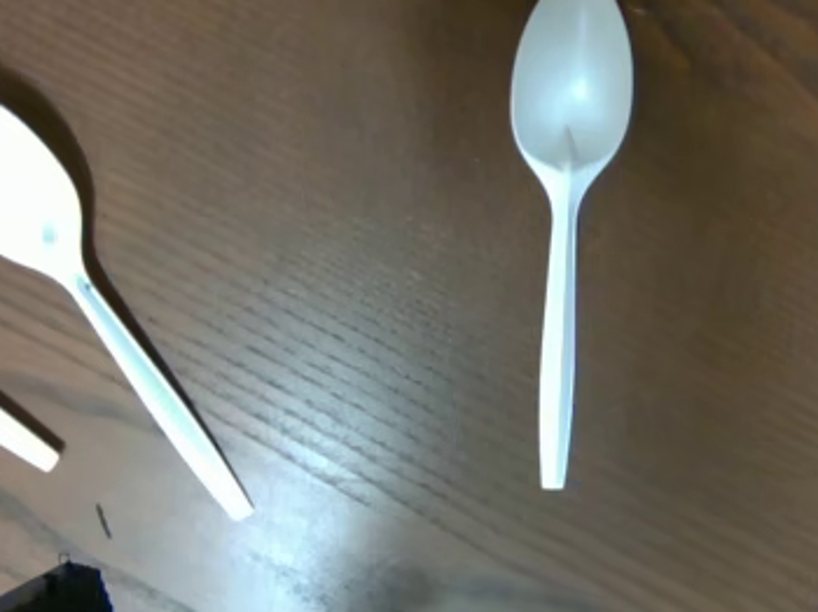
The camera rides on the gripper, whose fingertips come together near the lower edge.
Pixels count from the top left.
Along the gripper's forward direction, how far do the fingertips have left to the white plastic utensil at (573, 66)?
roughly 176 millimeters

Is the arm lined up on the white plastic utensil at (573, 66), give or take 30 millimeters? (Y/N)
N

